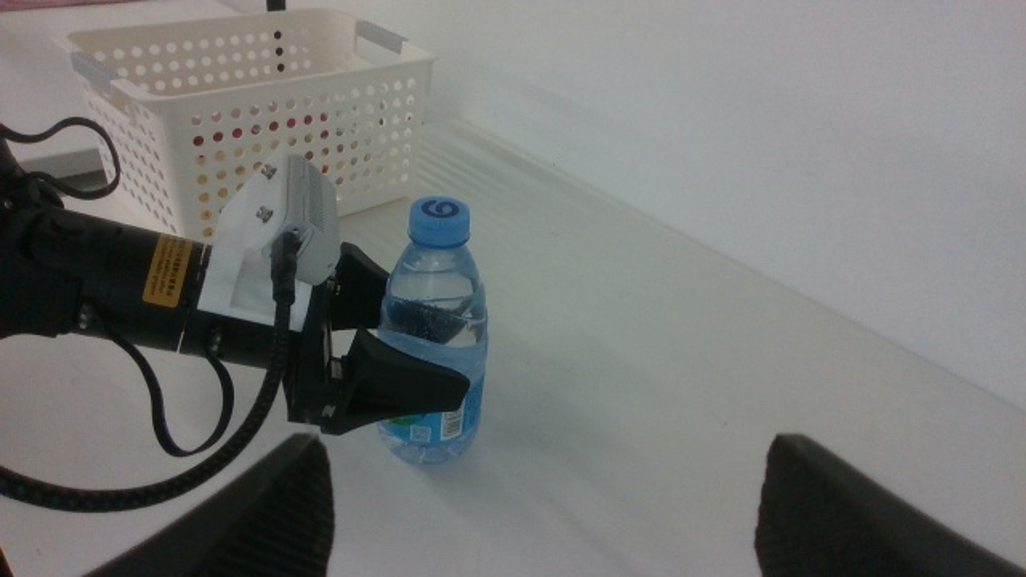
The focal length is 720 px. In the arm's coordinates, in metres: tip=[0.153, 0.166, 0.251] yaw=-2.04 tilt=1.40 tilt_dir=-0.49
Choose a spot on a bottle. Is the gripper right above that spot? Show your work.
Bottle: at (433, 327)
Where the gripper would land: below the image
Error right in the image ≈ -0.032 m
Error up in the image ≈ 0.227 m
Image right, in the arm's axes = (cos(yaw), sin(yaw)) = (cos(-2.04), sin(-2.04)) = (-0.452, -0.892)
Image up, in the arm's axes = (-sin(yaw), cos(yaw)) = (0.892, -0.452)
Move = error right × image right + error up × image up = -0.032 × (-0.452, -0.892) + 0.227 × (0.892, -0.452) = (0.217, -0.074) m
Goal = tip + move = (0.153, 0.166) + (0.217, -0.074) = (0.370, 0.092) m
Length of the move = √(0.217² + (-0.074)²) = 0.229 m
Lined up (within 0.02 m)? 0.229 ≥ 0.02, so no
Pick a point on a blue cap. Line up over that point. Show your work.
Blue cap: at (440, 215)
Where the gripper would land: below the image
Error right in the image ≈ -0.035 m
Error up in the image ≈ 0.242 m
Image right, in the arm's axes = (cos(yaw), sin(yaw)) = (cos(-2.04), sin(-2.04)) = (-0.452, -0.892)
Image up, in the arm's axes = (-sin(yaw), cos(yaw)) = (0.892, -0.452)
Move = error right × image right + error up × image up = -0.035 × (-0.452, -0.892) + 0.242 × (0.892, -0.452) = (0.232, -0.078) m
Goal = tip + move = (0.153, 0.166) + (0.232, -0.078) = (0.385, 0.088) m
Length of the move = √(0.232² + (-0.078)²) = 0.245 m
Lined up already (within 0.02 m)? 0.245 ≥ 0.02, so no
